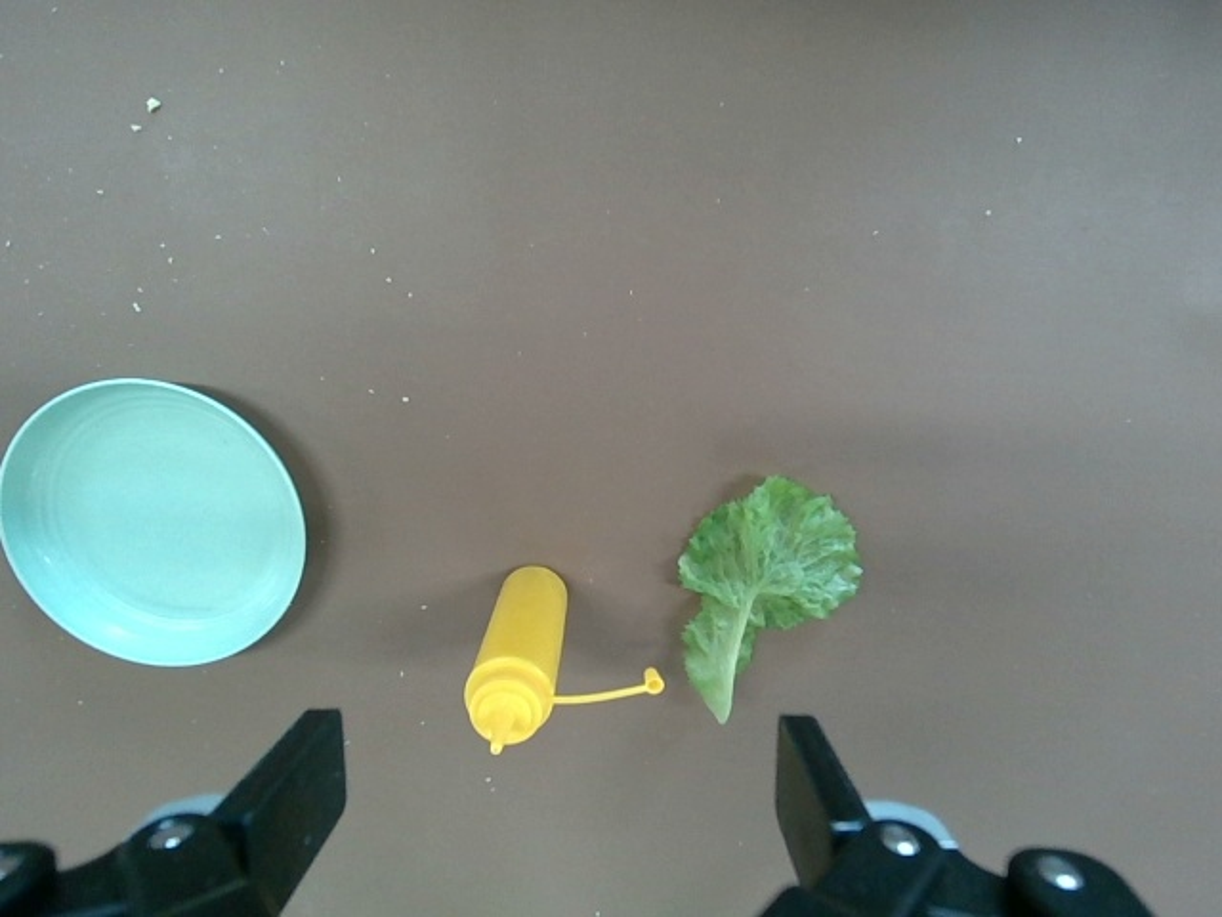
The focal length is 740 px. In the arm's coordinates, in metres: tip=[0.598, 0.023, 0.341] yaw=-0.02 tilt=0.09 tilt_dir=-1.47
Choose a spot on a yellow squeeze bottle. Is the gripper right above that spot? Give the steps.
Yellow squeeze bottle: pixel (510, 698)
Where the gripper would land: (588, 444)
Gap right in the picture ≈ -0.039 m
Gap up in the picture ≈ -0.103 m
Picture right, in the arm's axes = (cos(yaw), sin(yaw)) = (cos(-0.02), sin(-0.02)) = (1.000, -0.020)
Picture up, in the arm's axes = (-sin(yaw), cos(yaw)) = (0.020, 1.000)
Move = gap right × picture right + gap up × picture up = -0.039 × (1.000, -0.020) + (-0.103) × (0.020, 1.000) = (-0.041, -0.102) m
Target = tip + move = (0.598, 0.023) + (-0.041, -0.102) = (0.557, -0.079) m
Distance to move = √((-0.041)² + (-0.102)²) = 0.110 m
Lined up (within 0.02 m)? 0.110 ≥ 0.02, so no
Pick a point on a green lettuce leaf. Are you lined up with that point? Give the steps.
Green lettuce leaf: pixel (770, 558)
Where the gripper would land: (588, 444)
Gap right in the picture ≈ 0.123 m
Gap up in the picture ≈ -0.078 m
Picture right, in the arm's axes = (cos(yaw), sin(yaw)) = (cos(-0.02), sin(-0.02)) = (1.000, -0.020)
Picture up, in the arm's axes = (-sin(yaw), cos(yaw)) = (0.020, 1.000)
Move = gap right × picture right + gap up × picture up = 0.123 × (1.000, -0.020) + (-0.078) × (0.020, 1.000) = (0.121, -0.080) m
Target = tip + move = (0.598, 0.023) + (0.121, -0.080) = (0.719, -0.057) m
Distance to move = √(0.121² + (-0.080)²) = 0.145 m
Lined up (within 0.02 m)? 0.145 ≥ 0.02, so no
